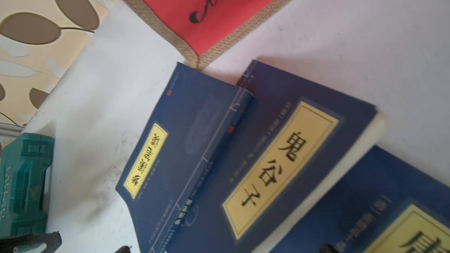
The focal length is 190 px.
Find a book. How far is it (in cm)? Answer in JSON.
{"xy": [201, 106], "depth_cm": 20.1}
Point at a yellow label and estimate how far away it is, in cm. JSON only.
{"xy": [310, 125], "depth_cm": 11.5}
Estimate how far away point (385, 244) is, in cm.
10.1
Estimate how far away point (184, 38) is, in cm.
19.3
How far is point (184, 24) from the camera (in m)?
0.178
